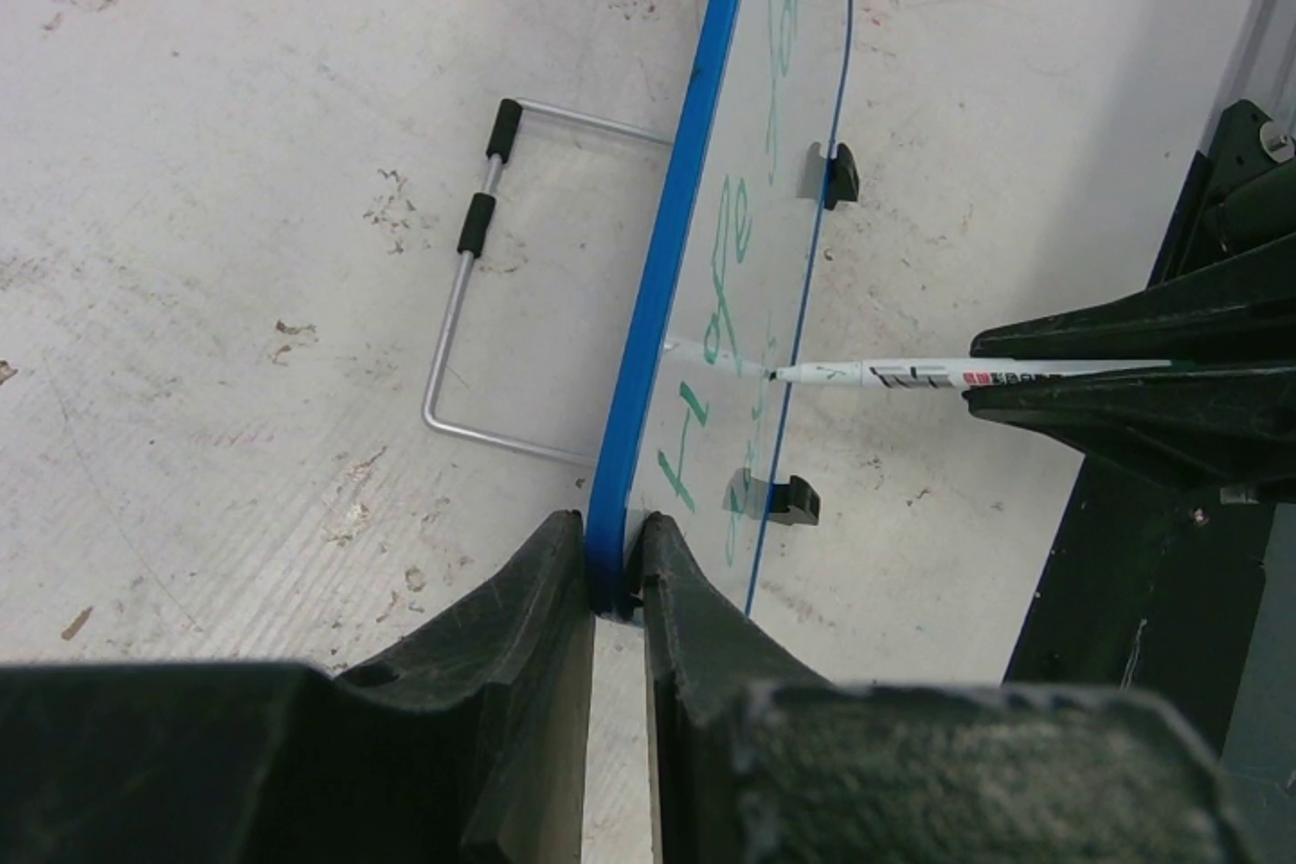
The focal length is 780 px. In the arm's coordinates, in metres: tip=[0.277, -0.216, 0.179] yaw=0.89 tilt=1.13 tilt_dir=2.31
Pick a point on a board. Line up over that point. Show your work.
Board: at (715, 269)
Going straight down, the gripper lands at: (500, 572)
Error right in the image ≈ 0.017 m
Error up in the image ≈ 0.051 m
Image right, in the arm's axes = (cos(yaw), sin(yaw)) = (cos(0.89), sin(0.89)) = (0.629, 0.777)
Image up, in the arm's axes = (-sin(yaw), cos(yaw)) = (-0.777, 0.629)
Move = error right × image right + error up × image up = 0.017 × (0.629, 0.777) + 0.051 × (-0.777, 0.629) = (-0.029, 0.045) m
Goal = tip + move = (0.277, -0.216) + (-0.029, 0.045) = (0.248, -0.171) m
Length of the move = √((-0.029)² + 0.045²) = 0.054 m
Already lined up (within 0.02 m)? 0.054 ≥ 0.02, so no
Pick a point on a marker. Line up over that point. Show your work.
Marker: at (938, 373)
Going straight down, the gripper lands at: (500, 572)
Error right in the image ≈ 0.127 m
Error up in the image ≈ 0.063 m
Image right, in the arm's axes = (cos(yaw), sin(yaw)) = (cos(0.89), sin(0.89)) = (0.629, 0.777)
Image up, in the arm's axes = (-sin(yaw), cos(yaw)) = (-0.777, 0.629)
Move = error right × image right + error up × image up = 0.127 × (0.629, 0.777) + 0.063 × (-0.777, 0.629) = (0.031, 0.138) m
Goal = tip + move = (0.277, -0.216) + (0.031, 0.138) = (0.308, -0.078) m
Length of the move = √(0.031² + 0.138²) = 0.141 m
Already lined up (within 0.02 m)? 0.141 ≥ 0.02, so no
